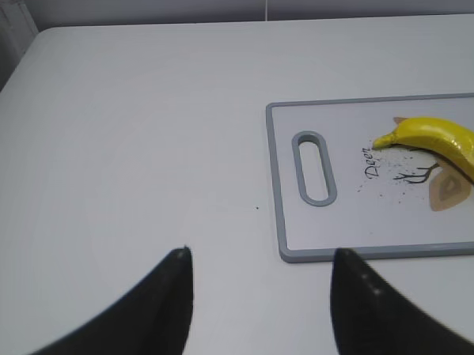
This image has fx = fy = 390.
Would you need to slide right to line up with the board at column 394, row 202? Yes
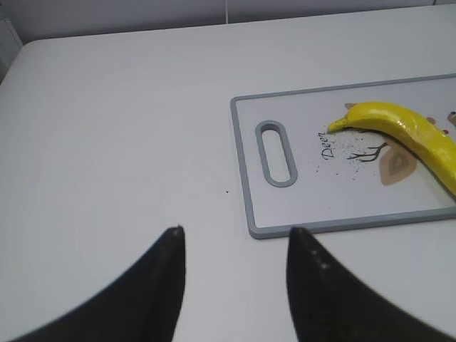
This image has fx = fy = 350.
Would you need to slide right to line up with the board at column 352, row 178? Yes
